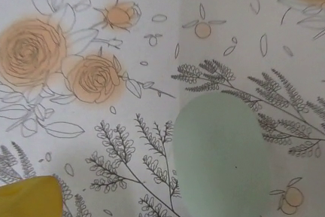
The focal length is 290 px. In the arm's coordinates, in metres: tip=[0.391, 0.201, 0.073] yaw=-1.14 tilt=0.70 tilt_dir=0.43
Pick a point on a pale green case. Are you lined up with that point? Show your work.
Pale green case: at (220, 156)
Going straight down, the gripper lands at: (205, 175)
Offset right in the picture ≈ 0.009 m
Offset up in the picture ≈ 0.009 m
Picture right, in the arm's axes = (cos(yaw), sin(yaw)) = (cos(-1.14), sin(-1.14)) = (0.418, -0.909)
Picture up, in the arm's axes = (-sin(yaw), cos(yaw)) = (0.909, 0.418)
Move = offset right · picture right + offset up · picture up = 0.009 · (0.418, -0.909) + 0.009 · (0.909, 0.418) = (0.012, -0.004) m
New position = tip + move = (0.391, 0.201) + (0.012, -0.004) = (0.403, 0.197) m
Length of the move = √(0.012² + (-0.004)²) = 0.013 m
Lined up (within 0.02 m)? 0.013 < 0.02, so yes
